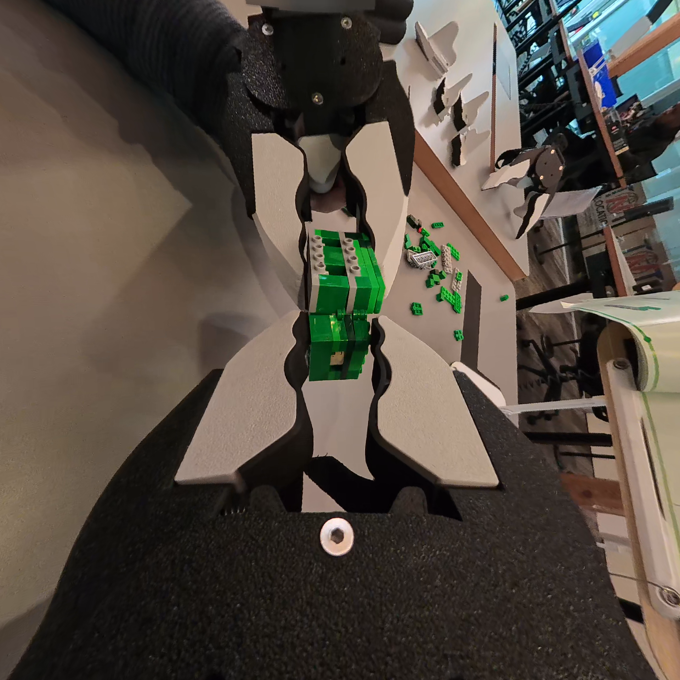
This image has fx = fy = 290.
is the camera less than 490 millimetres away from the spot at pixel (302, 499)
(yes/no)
yes
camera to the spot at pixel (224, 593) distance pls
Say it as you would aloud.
forty-three millimetres
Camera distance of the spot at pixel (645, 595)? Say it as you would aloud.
two hundred twenty-three millimetres
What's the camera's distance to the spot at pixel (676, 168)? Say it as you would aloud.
three thousand seven hundred two millimetres
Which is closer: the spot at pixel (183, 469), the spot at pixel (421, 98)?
the spot at pixel (183, 469)
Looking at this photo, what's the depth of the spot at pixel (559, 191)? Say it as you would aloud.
two thousand eight hundred twenty millimetres
